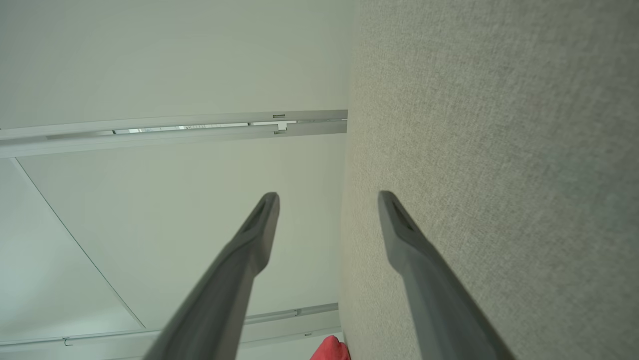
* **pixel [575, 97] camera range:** 9 cm
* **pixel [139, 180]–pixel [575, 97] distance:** 84 cm
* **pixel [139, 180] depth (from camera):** 67 cm
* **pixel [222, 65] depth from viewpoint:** 58 cm
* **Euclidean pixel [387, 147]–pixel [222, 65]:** 50 cm
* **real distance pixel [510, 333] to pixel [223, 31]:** 68 cm
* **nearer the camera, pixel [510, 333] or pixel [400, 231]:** pixel [400, 231]
